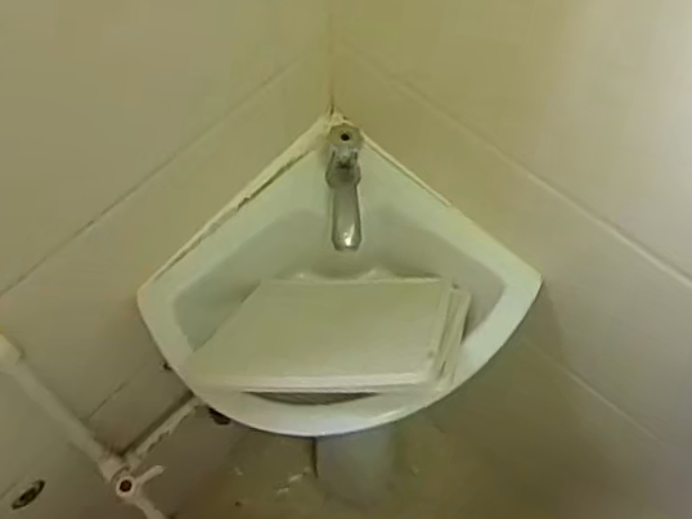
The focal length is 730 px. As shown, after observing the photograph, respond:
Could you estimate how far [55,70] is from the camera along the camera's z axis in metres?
0.633

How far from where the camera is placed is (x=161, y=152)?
0.774 m

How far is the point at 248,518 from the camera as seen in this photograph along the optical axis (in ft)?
4.645

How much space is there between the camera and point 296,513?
4.668 feet

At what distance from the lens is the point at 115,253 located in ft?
2.654

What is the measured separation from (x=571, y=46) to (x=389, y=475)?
1.005m

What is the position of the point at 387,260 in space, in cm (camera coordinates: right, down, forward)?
(5.5, 0.1, 94.5)

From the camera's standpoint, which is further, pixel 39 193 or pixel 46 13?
pixel 39 193

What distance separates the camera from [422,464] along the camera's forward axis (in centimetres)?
141.1

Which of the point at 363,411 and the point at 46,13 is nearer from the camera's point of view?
the point at 46,13

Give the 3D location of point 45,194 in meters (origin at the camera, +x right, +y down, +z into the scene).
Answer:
(-0.280, -0.061, 0.698)

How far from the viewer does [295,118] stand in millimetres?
854

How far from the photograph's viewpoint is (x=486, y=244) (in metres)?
0.845

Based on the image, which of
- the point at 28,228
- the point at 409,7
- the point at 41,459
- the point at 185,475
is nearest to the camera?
the point at 28,228

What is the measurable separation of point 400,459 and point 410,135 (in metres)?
0.676

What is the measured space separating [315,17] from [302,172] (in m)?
0.202

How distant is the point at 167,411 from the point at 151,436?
0.043 m

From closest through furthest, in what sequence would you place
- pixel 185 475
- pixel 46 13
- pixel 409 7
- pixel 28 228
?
pixel 46 13, pixel 28 228, pixel 409 7, pixel 185 475

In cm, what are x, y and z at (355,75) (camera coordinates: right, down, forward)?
(1.2, -21.3, 84.5)

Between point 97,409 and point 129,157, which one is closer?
point 129,157

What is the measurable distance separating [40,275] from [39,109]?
0.157m

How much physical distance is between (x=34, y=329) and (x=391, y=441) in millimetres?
825

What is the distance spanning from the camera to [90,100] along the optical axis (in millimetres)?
681
